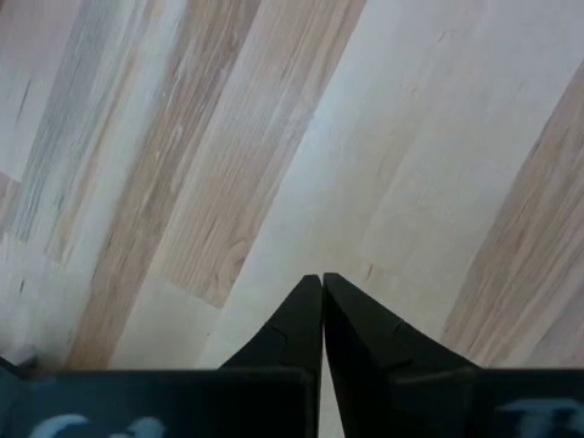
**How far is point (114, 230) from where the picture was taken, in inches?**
Approximately 8.0 inches

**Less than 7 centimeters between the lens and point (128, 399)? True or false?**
True

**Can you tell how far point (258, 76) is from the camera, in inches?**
Approximately 7.1 inches

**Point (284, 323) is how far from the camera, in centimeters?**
Approximately 7.4 centimeters

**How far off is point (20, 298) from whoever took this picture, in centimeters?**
Approximately 21.8 centimeters

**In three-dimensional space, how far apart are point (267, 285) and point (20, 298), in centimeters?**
Approximately 14.6 centimeters

